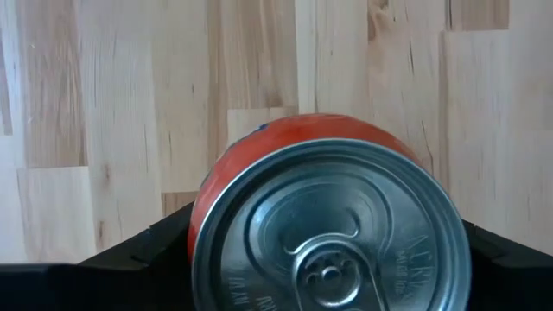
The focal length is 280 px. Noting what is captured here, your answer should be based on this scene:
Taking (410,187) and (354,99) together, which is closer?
(410,187)

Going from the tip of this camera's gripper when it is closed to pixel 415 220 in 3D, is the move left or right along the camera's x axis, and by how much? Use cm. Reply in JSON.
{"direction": "right", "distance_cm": 2.2}

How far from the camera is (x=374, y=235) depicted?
0.219ft

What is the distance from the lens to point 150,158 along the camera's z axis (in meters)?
0.17

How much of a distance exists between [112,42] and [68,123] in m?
0.06

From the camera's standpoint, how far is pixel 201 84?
0.553 ft

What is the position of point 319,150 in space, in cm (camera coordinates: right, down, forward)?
(0.9, -0.2, 6.3)

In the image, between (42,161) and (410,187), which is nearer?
(410,187)

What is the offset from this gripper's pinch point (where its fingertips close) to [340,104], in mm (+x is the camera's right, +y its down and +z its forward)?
(28, -52, 62)

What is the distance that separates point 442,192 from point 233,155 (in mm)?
51

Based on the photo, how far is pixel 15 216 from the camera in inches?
6.75

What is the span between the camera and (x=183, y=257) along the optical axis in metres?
0.07

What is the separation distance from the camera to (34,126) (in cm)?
16.8

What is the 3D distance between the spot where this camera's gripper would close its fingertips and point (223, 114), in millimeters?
87

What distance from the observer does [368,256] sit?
66 millimetres

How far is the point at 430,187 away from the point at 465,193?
0.14m

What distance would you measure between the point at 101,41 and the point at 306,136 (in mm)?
163

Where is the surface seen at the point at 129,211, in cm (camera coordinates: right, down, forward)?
(-9.3, 3.3, 17.3)

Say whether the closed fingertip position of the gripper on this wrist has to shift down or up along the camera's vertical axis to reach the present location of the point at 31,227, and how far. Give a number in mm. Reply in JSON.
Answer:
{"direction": "down", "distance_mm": 24}

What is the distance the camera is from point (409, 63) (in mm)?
171

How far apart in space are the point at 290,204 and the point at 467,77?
0.552 ft

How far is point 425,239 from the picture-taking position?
0.216 feet

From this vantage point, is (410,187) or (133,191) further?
(133,191)

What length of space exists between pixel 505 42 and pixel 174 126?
0.21 meters

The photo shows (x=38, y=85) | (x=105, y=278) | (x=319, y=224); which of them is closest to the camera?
(x=105, y=278)

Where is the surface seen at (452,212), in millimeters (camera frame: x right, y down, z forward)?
(40, 12, 64)

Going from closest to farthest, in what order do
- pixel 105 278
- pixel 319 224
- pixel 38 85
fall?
pixel 105 278 → pixel 319 224 → pixel 38 85
